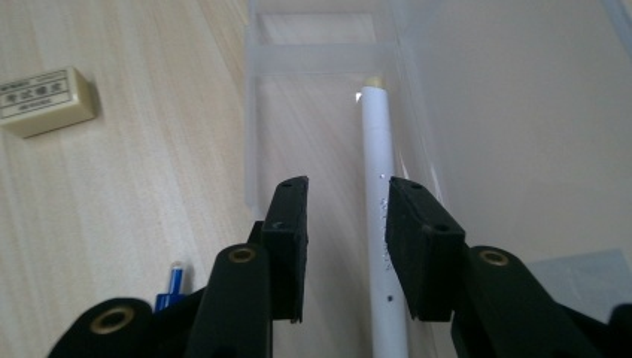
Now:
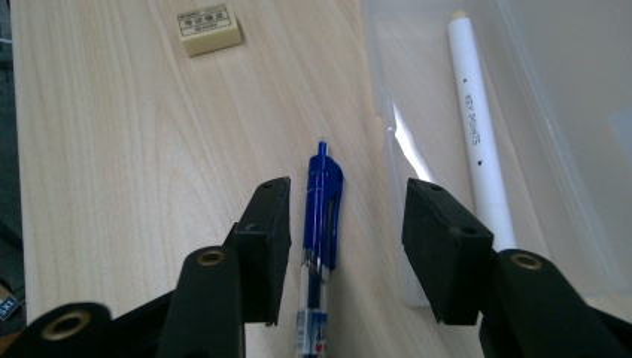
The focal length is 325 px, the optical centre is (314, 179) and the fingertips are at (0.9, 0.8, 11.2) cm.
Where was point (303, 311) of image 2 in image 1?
out of view
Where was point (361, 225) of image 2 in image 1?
out of view
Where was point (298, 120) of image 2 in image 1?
[157, 229]
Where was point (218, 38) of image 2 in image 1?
[55, 117]
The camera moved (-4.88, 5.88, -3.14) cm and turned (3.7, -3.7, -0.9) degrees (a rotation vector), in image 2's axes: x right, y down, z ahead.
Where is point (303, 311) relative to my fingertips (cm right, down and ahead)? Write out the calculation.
Match in image 1: out of view, so can't triangulate
Depth: about 12.2 cm
Right of the camera = (x - centre x) * depth / focal length = (303 - 314) * 12.2 / 325 = -0.4 cm
Down from the camera = (y - centre y) * depth / focal length = (311 - 179) * 12.2 / 325 = 5.0 cm
From the fingertips = (right, down, depth) - fingertips = (-0.4, 5.0, 12.2) - (0.9, 0.8, 11.2) = (-1.3, 4.2, 1.0) cm
Between the fingers? no
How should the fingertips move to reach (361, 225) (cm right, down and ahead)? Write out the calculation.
Match in image 1: out of view, so can't triangulate
Depth: about 14.6 cm
Right of the camera = (x - centre x) * depth / focal length = (361 - 314) * 14.6 / 325 = 2.1 cm
Down from the camera = (y - centre y) * depth / focal length = (225 - 179) * 14.6 / 325 = 2.1 cm
From the fingertips = (right, down, depth) - fingertips = (2.1, 2.1, 14.6) - (0.9, 0.8, 11.2) = (1.2, 1.3, 3.4) cm
Between the fingers? no
